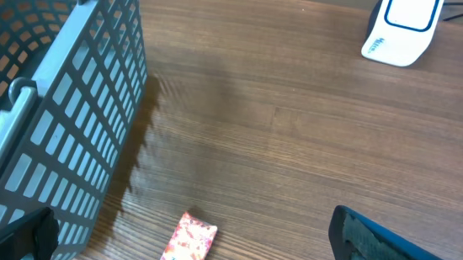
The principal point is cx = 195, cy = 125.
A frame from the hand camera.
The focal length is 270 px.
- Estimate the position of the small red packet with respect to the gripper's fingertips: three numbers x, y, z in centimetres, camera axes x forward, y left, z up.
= (25.6, 0.4, -11.7)
